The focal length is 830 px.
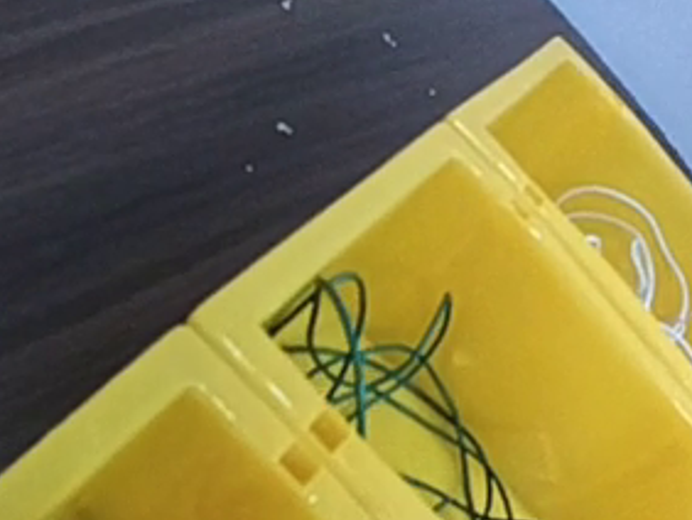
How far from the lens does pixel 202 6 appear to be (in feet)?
1.14

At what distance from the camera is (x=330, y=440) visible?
0.510 feet

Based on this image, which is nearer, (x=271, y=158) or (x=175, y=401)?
(x=175, y=401)

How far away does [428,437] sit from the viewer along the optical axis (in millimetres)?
272

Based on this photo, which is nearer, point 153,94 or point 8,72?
point 8,72

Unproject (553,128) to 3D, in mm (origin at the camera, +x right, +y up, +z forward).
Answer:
(83, 54, 324)

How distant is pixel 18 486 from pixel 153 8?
0.837 ft

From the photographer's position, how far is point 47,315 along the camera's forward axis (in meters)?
0.23

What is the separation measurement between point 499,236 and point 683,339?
5.15 inches

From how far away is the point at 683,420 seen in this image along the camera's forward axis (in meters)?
0.23

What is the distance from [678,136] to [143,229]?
1.533 feet

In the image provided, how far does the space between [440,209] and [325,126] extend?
119 millimetres

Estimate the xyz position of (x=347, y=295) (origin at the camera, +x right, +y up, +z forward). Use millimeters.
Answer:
(0, -9, 219)

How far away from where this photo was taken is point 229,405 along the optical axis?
0.15 m

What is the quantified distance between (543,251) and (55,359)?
0.14 meters

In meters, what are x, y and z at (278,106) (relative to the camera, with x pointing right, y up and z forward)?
(-0.027, 0.063, 0.334)

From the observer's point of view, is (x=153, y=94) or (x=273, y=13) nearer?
(x=153, y=94)

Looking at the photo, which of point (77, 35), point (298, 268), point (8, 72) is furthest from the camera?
point (77, 35)

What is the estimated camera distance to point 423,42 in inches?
16.93

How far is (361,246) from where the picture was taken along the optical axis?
0.20 metres

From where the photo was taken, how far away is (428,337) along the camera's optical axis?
26.4cm

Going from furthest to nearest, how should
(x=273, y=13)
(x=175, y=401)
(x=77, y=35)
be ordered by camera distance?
1. (x=273, y=13)
2. (x=77, y=35)
3. (x=175, y=401)
